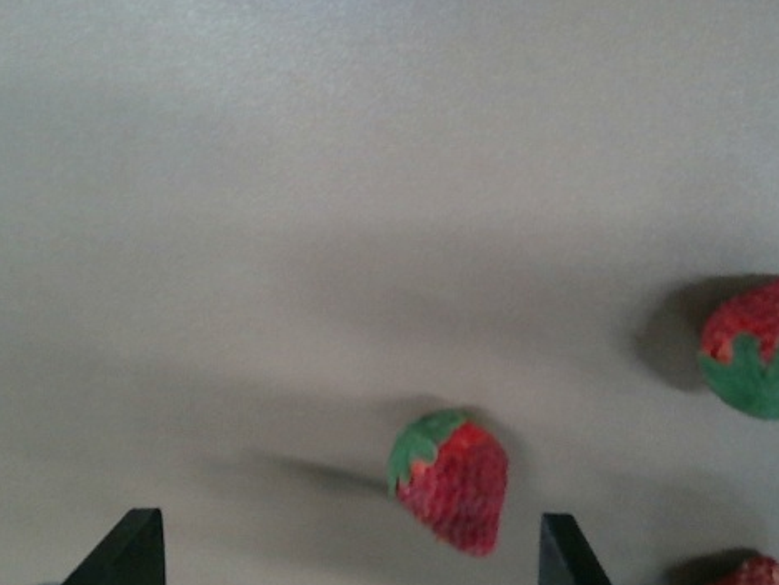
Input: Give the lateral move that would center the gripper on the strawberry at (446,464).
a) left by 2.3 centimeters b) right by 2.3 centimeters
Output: b) right by 2.3 centimeters
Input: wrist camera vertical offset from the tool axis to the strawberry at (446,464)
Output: up by 1.6 centimeters
